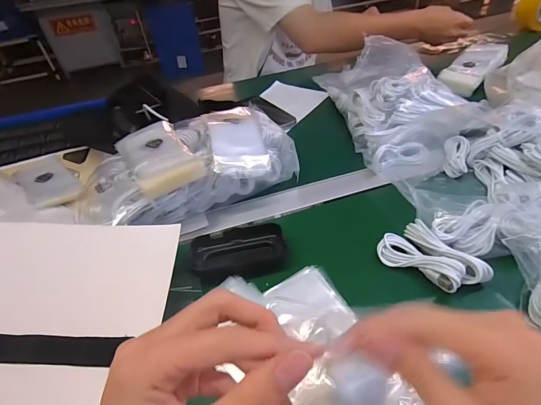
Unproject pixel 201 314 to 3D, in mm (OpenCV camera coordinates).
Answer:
(-37, 60, 172)

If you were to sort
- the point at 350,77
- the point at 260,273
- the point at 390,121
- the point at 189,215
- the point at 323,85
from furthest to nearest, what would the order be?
1. the point at 323,85
2. the point at 350,77
3. the point at 390,121
4. the point at 189,215
5. the point at 260,273

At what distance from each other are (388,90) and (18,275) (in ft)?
1.832

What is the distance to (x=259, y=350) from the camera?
0.149 metres

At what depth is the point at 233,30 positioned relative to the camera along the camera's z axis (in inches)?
36.96

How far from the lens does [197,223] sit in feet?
1.421

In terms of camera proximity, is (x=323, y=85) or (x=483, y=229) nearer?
(x=483, y=229)

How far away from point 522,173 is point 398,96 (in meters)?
0.204

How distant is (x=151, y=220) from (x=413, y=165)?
1.236ft

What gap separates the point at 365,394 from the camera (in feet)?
0.492

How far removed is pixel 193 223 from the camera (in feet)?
1.422

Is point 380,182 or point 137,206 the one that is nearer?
point 137,206

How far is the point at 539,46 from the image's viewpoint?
54.7 cm

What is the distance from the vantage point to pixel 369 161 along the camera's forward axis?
0.483m

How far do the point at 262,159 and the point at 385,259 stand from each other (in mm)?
192

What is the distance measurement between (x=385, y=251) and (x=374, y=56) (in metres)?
0.384

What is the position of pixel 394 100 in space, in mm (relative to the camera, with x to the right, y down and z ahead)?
(194, -157, 524)

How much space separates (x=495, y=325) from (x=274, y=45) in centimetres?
97.1

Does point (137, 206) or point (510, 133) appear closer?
point (137, 206)

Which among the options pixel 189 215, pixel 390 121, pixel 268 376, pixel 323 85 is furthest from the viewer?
pixel 323 85

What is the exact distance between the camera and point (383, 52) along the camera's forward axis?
1.933ft

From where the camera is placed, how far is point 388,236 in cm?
37.4

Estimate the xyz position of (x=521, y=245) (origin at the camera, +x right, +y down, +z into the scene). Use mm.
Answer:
(259, 45, 335)
